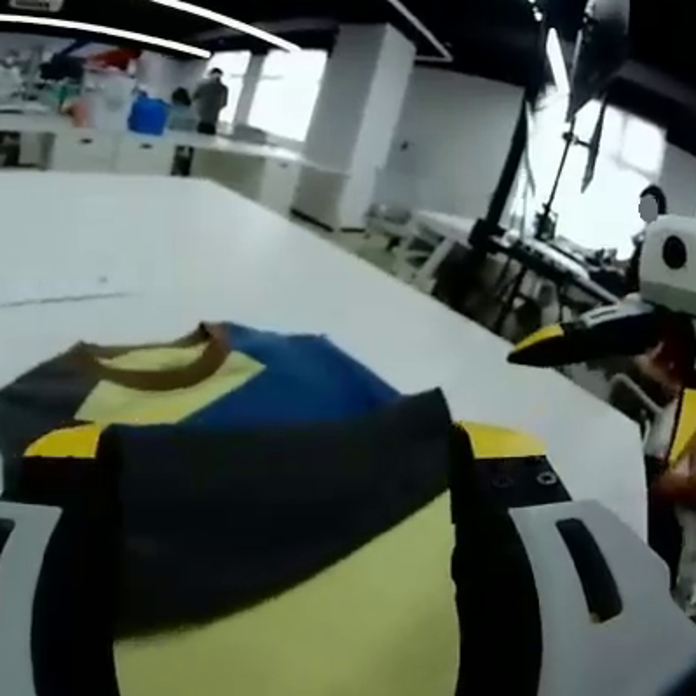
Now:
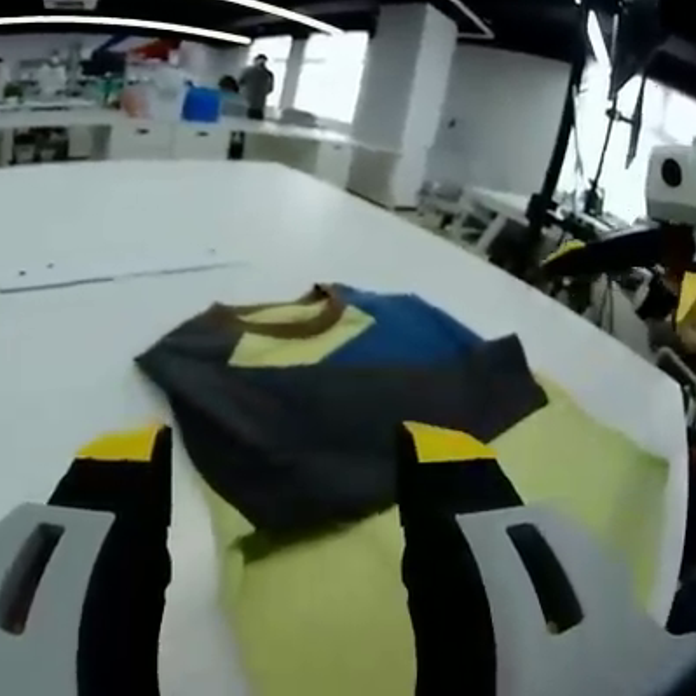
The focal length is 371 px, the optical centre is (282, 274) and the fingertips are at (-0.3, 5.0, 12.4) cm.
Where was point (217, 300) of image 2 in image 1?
[82, 339]
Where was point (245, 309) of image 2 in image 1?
[112, 350]
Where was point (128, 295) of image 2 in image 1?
[3, 324]
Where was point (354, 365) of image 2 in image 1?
[228, 426]
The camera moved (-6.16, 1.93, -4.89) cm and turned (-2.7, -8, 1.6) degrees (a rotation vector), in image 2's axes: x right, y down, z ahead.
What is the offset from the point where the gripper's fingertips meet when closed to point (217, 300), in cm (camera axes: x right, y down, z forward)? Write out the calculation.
Same point in image 1: (82, 339)
Lens distortion: too large to triangulate
Estimated depth ~ 35.4 cm
Right of the camera = (x - centre x) * depth / focal length = (217 - 282) * 35.4 / 371 = -6.2 cm
Down from the camera = (y - centre y) * depth / focal length = (300 - 274) * 35.4 / 371 = 2.5 cm
From the fingertips = (right, down, depth) - fingertips = (-6.2, 2.5, 35.4) - (-0.3, 5.0, 12.4) = (-5.9, -2.5, 23.0) cm
Between the fingers? no
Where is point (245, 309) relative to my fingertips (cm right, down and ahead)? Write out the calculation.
Same point in image 1: (112, 350)
Lens distortion: too large to triangulate
Estimated depth ~ 33.8 cm
Right of the camera = (x - centre x) * depth / focal length = (245 - 282) * 33.8 / 371 = -3.4 cm
Down from the camera = (y - centre y) * depth / focal length = (309 - 274) * 33.8 / 371 = 3.2 cm
From the fingertips = (right, down, depth) - fingertips = (-3.4, 3.2, 33.8) - (-0.3, 5.0, 12.4) = (-3.1, -1.8, 21.4) cm
Between the fingers? no
